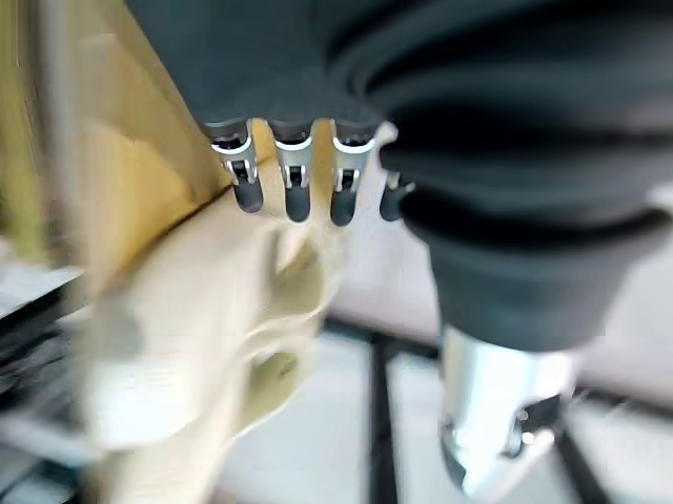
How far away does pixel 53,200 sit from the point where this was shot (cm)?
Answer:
14.6
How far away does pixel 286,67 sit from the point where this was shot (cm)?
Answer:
5.5
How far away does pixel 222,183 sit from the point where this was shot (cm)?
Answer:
16.7
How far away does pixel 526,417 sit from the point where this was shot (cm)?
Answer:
13.4
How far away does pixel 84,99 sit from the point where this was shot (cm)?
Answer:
11.8
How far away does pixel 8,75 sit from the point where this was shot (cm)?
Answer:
12.1
